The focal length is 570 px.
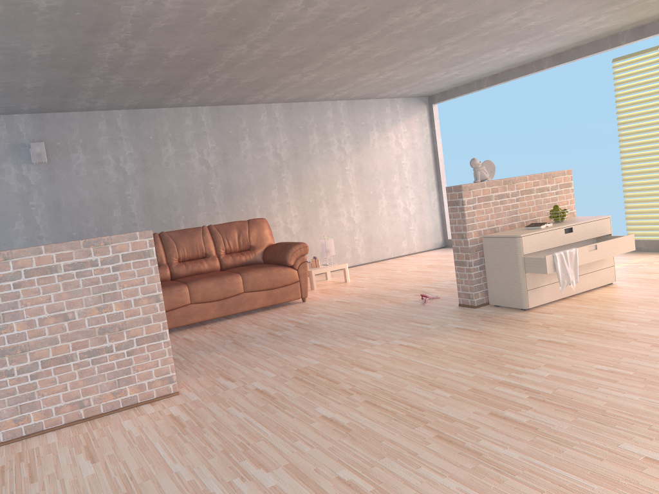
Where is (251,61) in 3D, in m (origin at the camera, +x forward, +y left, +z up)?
(5.41, 0.74, 1.76)

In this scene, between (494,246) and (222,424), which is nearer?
(222,424)

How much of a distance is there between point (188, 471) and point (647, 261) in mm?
5256

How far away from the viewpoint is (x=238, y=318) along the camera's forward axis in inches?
230

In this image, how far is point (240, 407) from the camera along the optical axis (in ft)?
10.6

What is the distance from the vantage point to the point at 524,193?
16.9ft

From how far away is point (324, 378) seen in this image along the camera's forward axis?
3.55m

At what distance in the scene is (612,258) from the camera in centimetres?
506

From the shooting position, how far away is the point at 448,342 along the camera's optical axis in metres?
3.97

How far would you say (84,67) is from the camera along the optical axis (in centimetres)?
486

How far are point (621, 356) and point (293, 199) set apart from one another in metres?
5.44

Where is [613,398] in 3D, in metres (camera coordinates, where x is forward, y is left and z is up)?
(2.69, -1.34, -0.71)

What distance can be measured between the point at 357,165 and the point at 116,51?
4.59 m

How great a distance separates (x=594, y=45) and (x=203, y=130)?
4847 mm

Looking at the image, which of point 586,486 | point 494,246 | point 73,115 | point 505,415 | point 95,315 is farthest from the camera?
point 73,115

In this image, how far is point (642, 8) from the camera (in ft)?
17.7

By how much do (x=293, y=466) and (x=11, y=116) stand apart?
568 cm

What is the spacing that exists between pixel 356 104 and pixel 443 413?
649 centimetres

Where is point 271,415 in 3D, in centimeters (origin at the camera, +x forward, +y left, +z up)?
(306, 31, -90)

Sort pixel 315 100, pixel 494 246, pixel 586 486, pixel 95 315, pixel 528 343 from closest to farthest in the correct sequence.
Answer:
pixel 586 486 < pixel 95 315 < pixel 528 343 < pixel 494 246 < pixel 315 100

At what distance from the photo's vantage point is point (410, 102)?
29.7 ft

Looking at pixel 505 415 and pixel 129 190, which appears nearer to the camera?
pixel 505 415

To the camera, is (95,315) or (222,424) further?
(95,315)
